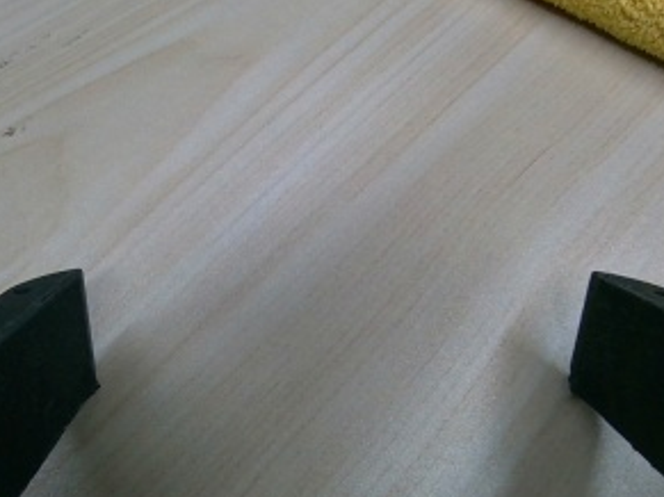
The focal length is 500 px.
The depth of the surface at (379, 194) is 0.119 meters.
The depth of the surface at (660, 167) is 0.129 meters.
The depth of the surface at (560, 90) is 0.139 meters.
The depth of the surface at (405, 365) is 0.100 meters.
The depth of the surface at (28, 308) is 0.067 meters.
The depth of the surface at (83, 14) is 0.140 meters.
